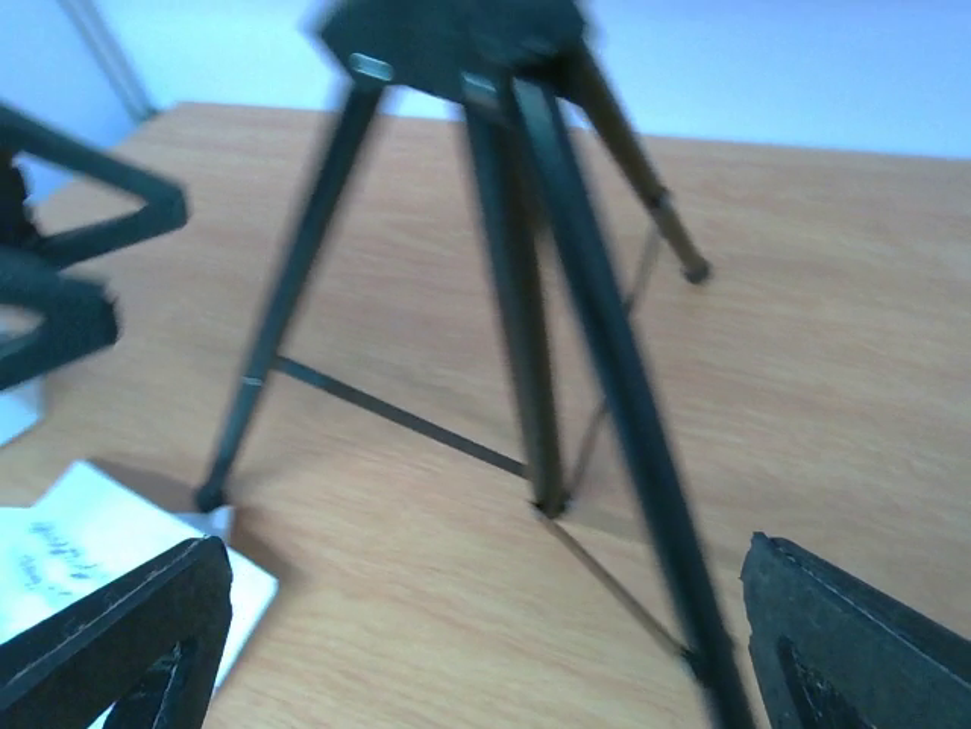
**I'm trying to aim at the pages at <61, 577> — tell me the sideways and up/down shift. Give it in meters. Number only. Count right and down as positive.**
[-0.227, 0.171]

**Along the gripper's pointing direction, how far is the fingertip plane from the tripod legs at <522, 304>? Give it in meters. Number only.**
0.116

**If I want the jaws centered on the tripod legs at <522, 304> vertically in the wrist view, how far up or down do I go? Give it in meters. Number only. Positive means down.**
-0.002

**how far left-right is the tripod legs at <522, 304> relative to the hand
Give it in meters. Number only. Count right as positive.**
0.012

